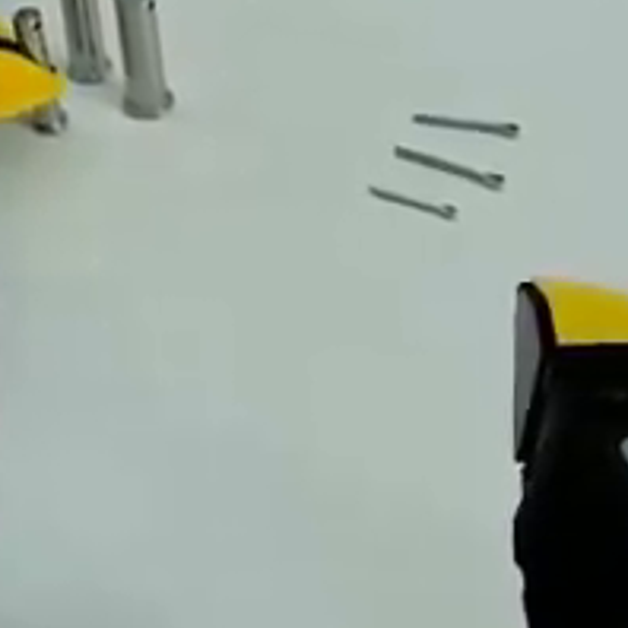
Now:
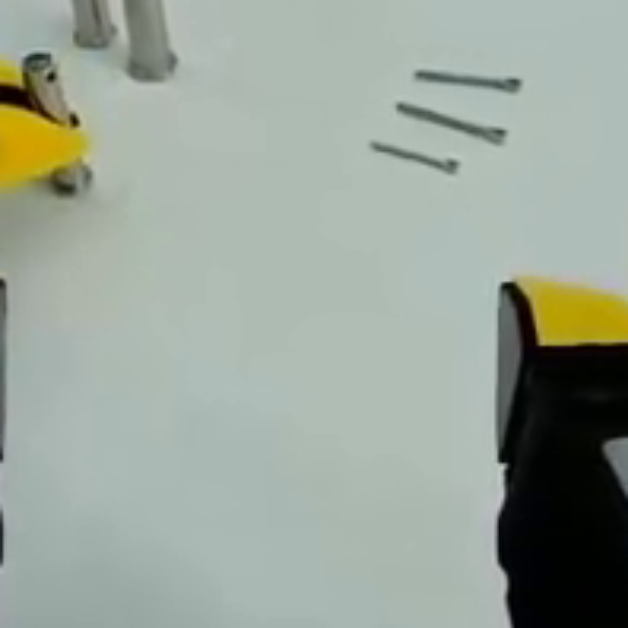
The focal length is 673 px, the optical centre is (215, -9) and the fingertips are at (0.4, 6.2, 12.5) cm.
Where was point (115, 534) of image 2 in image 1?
[100, 555]
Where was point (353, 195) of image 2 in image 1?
[350, 236]
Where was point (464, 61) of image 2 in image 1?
[462, 105]
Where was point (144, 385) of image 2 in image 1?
[132, 411]
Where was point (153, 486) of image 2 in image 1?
[140, 511]
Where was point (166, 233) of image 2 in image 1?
[158, 266]
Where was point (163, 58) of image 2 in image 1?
[159, 96]
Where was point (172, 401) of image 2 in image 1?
[161, 429]
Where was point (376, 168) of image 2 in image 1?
[373, 212]
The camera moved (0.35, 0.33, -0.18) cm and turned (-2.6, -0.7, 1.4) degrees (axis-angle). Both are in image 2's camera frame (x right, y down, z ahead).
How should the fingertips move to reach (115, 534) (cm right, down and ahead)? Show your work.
In image 1: (100, 555)
Lens distortion: too large to triangulate
Estimated depth ≈ 13.8 cm
Right of the camera ≈ -2.7 cm
Down from the camera ≈ 14.9 cm
From the fingertips = (right, down, depth) − fingertips = (-2.7, 14.9, 13.8) − (0.4, 6.2, 12.5) = (-3.1, 8.7, 1.3) cm
Between the fingers? no
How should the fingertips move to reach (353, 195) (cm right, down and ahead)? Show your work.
In image 1: (350, 236)
Lens distortion: too large to triangulate
Estimated depth ≈ 25.1 cm
Right of the camera ≈ 5.4 cm
Down from the camera ≈ 8.0 cm
From the fingertips = (right, down, depth) − fingertips = (5.4, 8.0, 25.1) − (0.4, 6.2, 12.5) = (5.0, 1.8, 12.6) cm
Between the fingers? no
